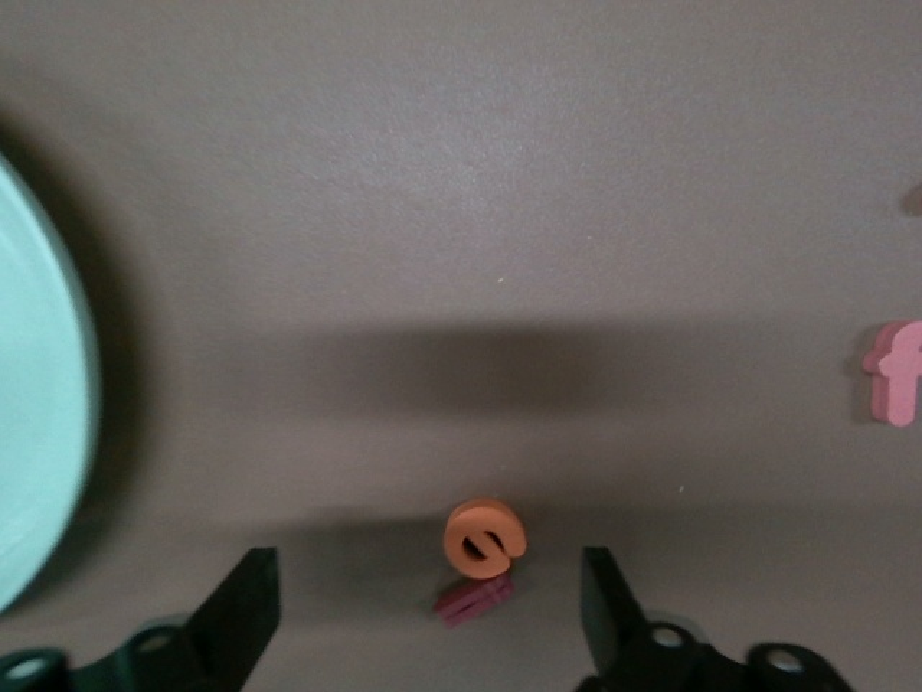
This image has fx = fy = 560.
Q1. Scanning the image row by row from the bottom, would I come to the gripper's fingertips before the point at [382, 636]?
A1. No.

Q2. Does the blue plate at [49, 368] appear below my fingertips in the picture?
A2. No.

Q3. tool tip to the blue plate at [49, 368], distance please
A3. The gap is 5.2 in.

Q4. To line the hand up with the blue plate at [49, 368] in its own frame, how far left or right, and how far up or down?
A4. It's 4.7 in left and 2.2 in up in the gripper's frame.

